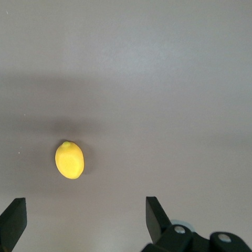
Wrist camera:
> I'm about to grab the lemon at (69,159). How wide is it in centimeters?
6.6
